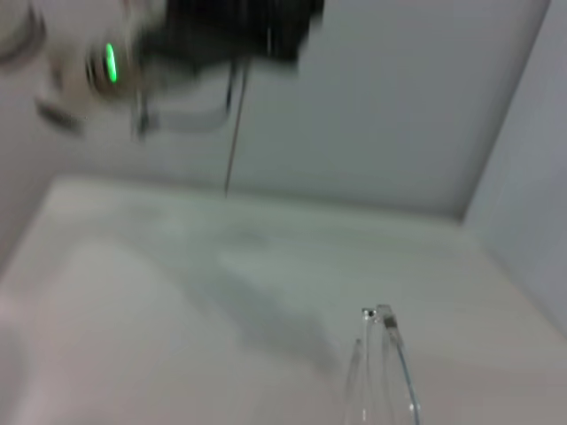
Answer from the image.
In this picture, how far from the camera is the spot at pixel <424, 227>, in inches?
Its depth is about 32.5 in.
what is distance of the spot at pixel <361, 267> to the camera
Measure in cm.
I'd estimate 68.7 cm.
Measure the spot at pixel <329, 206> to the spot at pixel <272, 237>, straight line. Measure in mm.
My estimate is 150 mm.
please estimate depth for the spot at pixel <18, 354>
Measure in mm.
Roughly 439 mm from the viewpoint.
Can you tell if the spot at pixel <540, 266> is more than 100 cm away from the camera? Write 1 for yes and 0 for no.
0
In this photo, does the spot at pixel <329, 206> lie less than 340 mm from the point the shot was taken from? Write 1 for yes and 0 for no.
0
